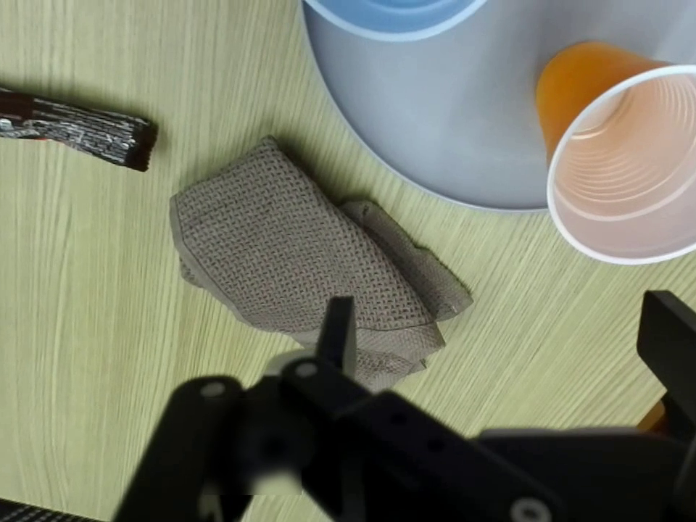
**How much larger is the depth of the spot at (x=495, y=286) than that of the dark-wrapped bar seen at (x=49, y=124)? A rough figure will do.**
2 inches

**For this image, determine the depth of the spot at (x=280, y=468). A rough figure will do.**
4 inches

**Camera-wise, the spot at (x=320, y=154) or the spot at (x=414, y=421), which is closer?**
the spot at (x=414, y=421)

